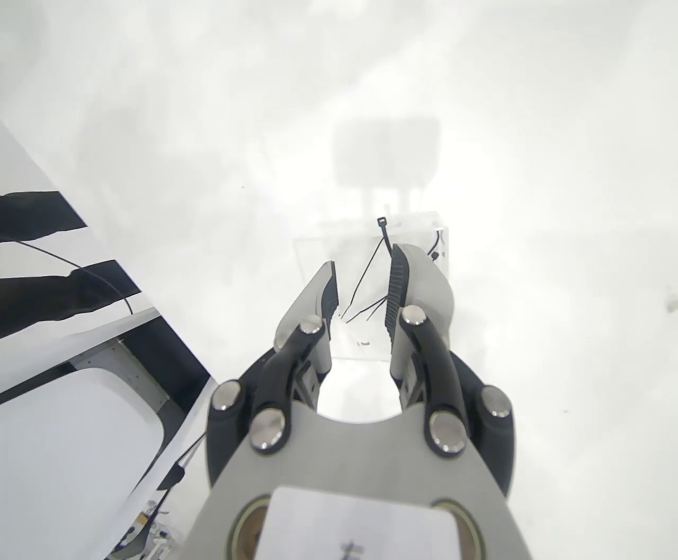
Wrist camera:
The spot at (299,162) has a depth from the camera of 17 cm.
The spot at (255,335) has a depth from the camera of 25 cm.
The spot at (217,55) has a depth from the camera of 16 cm.
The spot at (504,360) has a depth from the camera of 19 cm.
